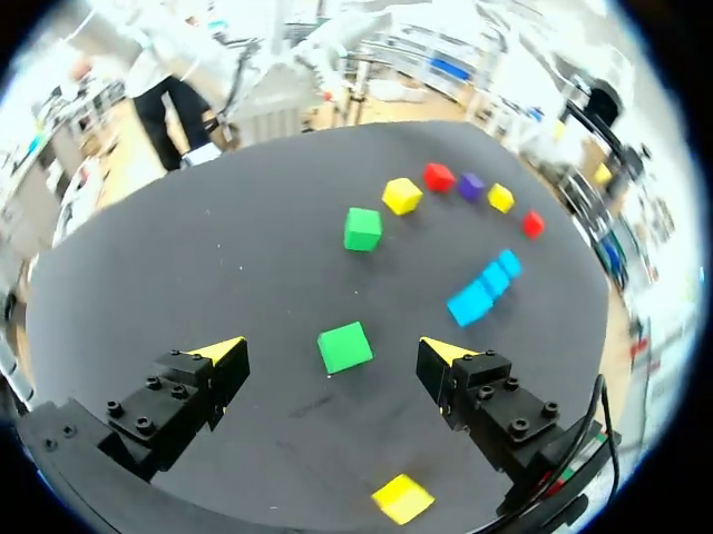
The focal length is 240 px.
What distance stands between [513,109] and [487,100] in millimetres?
1832

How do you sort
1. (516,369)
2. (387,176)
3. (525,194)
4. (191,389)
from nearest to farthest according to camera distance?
(191,389) → (516,369) → (387,176) → (525,194)

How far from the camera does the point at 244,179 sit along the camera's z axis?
0.890 ft

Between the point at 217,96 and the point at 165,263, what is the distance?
491 millimetres

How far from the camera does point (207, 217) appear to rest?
0.23 m

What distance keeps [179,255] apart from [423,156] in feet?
1.31

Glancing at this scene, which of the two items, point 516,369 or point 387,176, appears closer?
point 516,369

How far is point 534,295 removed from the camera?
9.91 inches

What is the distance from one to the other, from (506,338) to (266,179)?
0.35m

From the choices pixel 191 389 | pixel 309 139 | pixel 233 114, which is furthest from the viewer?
pixel 233 114

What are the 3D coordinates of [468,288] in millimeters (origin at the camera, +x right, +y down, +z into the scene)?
(123, 29, 203)

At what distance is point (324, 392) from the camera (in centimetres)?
16.5

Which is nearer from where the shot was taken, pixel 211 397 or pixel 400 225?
pixel 211 397

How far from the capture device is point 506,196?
12.37 inches

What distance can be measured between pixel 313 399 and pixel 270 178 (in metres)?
0.25

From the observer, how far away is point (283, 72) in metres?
0.44

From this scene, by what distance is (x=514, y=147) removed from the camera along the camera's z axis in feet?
6.88

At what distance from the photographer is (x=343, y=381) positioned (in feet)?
0.56

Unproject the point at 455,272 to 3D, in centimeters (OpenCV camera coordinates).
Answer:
(13.1, 1.5, 24.8)

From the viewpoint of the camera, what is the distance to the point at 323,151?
1.071ft

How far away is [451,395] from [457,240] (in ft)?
0.80

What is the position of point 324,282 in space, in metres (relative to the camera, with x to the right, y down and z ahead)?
(-0.015, 0.021, 0.216)

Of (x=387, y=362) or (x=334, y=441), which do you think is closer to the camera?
(x=334, y=441)
